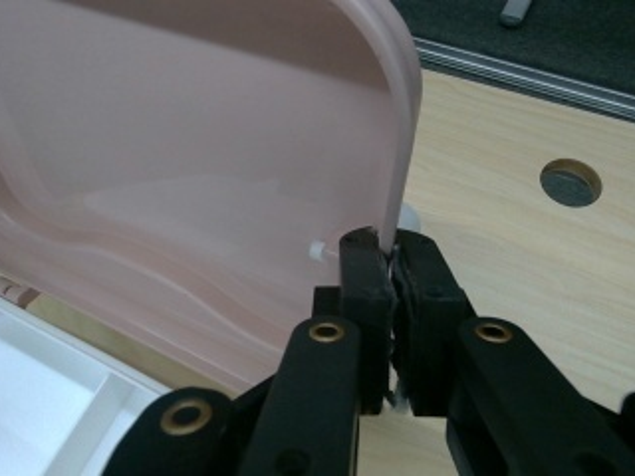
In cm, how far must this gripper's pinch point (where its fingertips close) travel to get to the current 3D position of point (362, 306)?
3.2

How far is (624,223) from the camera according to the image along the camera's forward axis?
323 mm

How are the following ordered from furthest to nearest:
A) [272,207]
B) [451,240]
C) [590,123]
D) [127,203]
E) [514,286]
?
[590,123], [451,240], [514,286], [127,203], [272,207]

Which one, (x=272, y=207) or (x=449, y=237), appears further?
(x=449, y=237)

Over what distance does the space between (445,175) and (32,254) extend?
29.5cm

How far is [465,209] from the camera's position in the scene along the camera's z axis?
34.7 cm

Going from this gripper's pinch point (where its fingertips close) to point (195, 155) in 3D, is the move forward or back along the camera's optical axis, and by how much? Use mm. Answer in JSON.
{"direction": "forward", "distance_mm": 73}

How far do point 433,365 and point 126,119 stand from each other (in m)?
0.170

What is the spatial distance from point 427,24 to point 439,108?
45.18 inches

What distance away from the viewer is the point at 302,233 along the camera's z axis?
0.582 ft

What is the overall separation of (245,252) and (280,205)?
0.029 m

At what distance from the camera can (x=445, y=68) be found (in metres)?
1.272

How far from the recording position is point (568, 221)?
33.0 centimetres

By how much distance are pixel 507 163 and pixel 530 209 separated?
0.157 ft

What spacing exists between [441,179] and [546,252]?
4.04 inches

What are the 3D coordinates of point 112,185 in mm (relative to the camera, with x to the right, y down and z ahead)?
(-95, -24, 206)

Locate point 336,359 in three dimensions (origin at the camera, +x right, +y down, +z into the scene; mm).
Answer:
(3, 19, 67)

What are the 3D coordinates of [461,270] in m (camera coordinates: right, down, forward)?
(0.110, 0.025, 0.324)

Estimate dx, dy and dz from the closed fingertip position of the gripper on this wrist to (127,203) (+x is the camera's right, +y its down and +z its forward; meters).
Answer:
(-0.104, -0.023, 0.095)

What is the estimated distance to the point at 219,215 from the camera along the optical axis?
0.625 feet

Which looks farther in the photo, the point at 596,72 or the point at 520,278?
the point at 596,72

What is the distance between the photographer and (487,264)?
323 mm

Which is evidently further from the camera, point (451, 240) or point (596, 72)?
point (596, 72)

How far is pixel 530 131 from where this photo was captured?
374mm

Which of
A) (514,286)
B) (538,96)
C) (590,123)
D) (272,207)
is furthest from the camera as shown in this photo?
(538,96)

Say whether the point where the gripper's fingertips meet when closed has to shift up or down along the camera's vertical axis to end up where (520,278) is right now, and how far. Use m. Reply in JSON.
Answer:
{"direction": "down", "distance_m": 0.024}

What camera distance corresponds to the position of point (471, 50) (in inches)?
50.91
